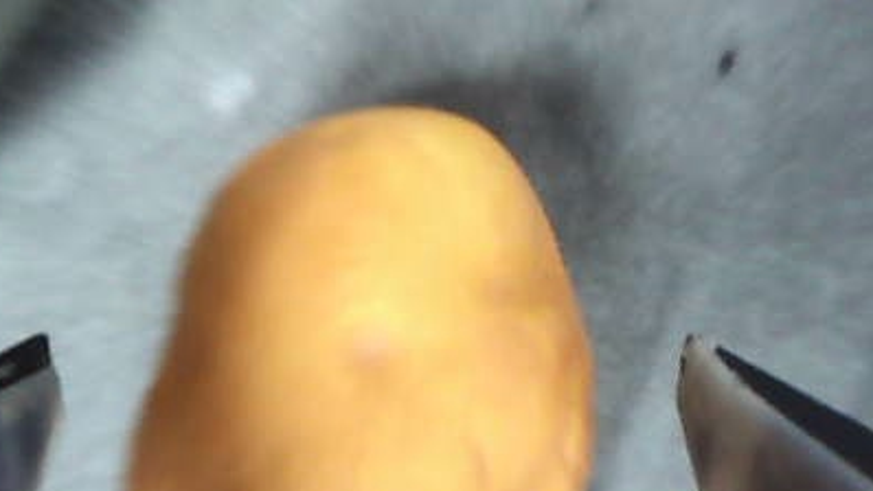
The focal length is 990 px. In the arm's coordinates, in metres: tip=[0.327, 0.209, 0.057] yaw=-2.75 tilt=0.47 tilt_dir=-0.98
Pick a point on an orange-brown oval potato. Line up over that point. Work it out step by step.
Orange-brown oval potato: pixel (365, 441)
Going straight down, the gripper lands at: (369, 360)
Gap right in the picture ≈ 0.000 m
Gap up in the picture ≈ -0.008 m
Picture right, in the arm's axes = (cos(yaw), sin(yaw)) = (cos(-2.75), sin(-2.75)) = (-0.924, -0.382)
Picture up, in the arm's axes = (-sin(yaw), cos(yaw)) = (0.382, -0.924)
Move = gap right · picture right + gap up · picture up = 0.000 · (-0.924, -0.382) + (-0.008) · (0.382, -0.924) = (-0.003, 0.007) m
Target = tip + move = (0.327, 0.209) + (-0.003, 0.007) = (0.324, 0.216) m
Distance to move = √((-0.003)² + 0.007²) = 0.008 m
Already lined up (within 0.02 m)? 0.008 < 0.02, so yes
